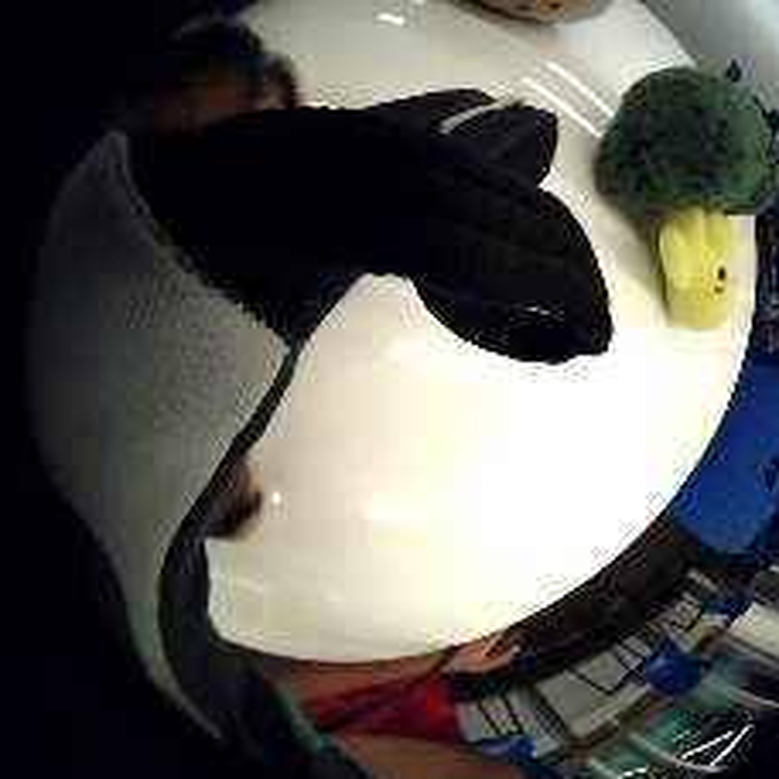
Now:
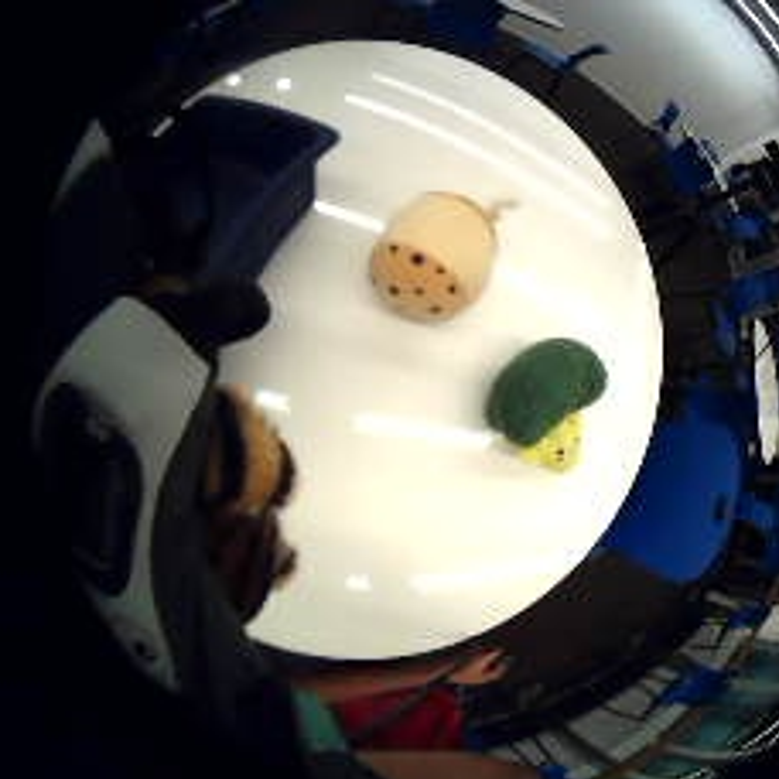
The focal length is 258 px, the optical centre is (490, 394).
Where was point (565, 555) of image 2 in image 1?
[665, 486]
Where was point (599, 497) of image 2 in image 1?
[711, 403]
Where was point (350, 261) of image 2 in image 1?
out of view
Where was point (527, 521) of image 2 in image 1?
[645, 409]
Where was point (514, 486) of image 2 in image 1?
[639, 333]
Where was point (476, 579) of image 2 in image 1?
[547, 515]
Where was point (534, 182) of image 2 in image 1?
out of view
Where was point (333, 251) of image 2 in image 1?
out of view
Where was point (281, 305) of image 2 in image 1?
out of view
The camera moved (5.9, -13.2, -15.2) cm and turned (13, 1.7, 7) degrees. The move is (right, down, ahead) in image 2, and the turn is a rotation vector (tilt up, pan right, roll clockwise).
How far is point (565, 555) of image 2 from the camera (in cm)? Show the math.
Same point in image 1: (665, 486)
Lens distortion: too large to triangulate
Depth by eye ≈ 34.0 cm
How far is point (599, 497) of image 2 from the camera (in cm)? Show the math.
Same point in image 1: (711, 403)
Lens distortion: too large to triangulate
Depth by eye ≈ 37.4 cm
